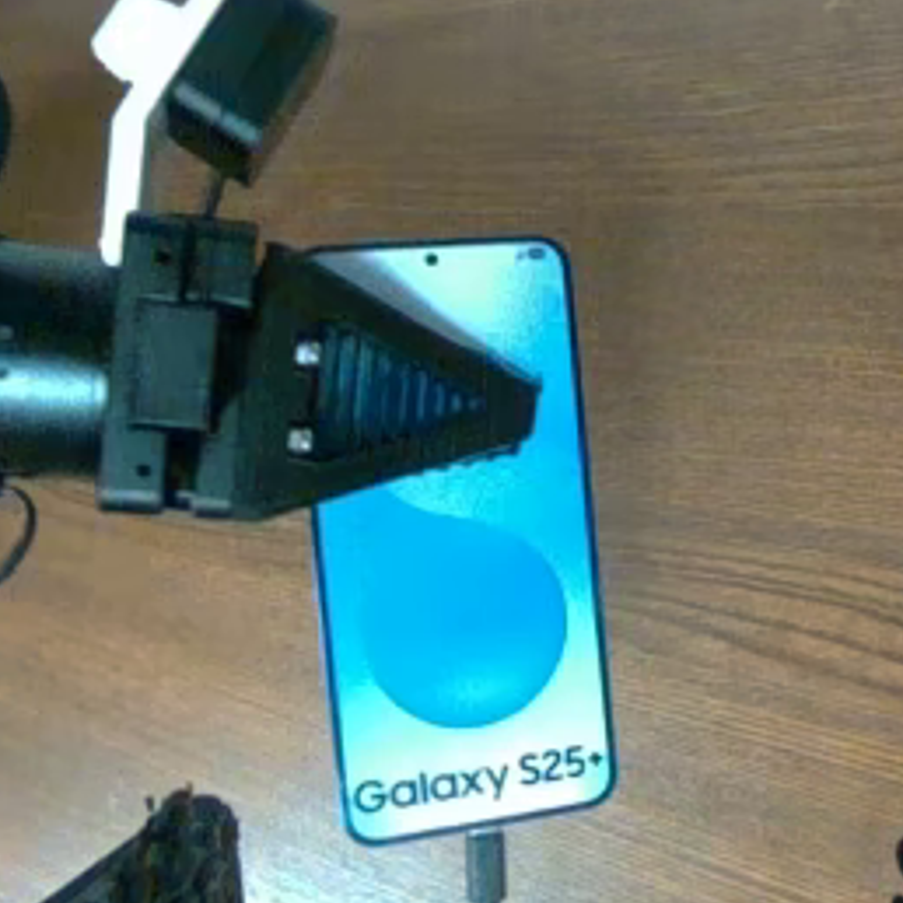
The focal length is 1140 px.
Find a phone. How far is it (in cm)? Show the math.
Pixel: (463, 617)
Opposite edges: (317, 549), (589, 523)
Span in pixels = sqrt((589 - 317)**2 + (549 - 523)**2) = 273 px
Physical span ~ 7.2 cm
Distance from the camera = focal length * physical span / span in pixels = 1140 * 7.2 / 273 = 30.1 cm
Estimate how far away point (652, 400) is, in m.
0.429
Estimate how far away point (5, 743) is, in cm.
58.0
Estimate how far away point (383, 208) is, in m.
0.536
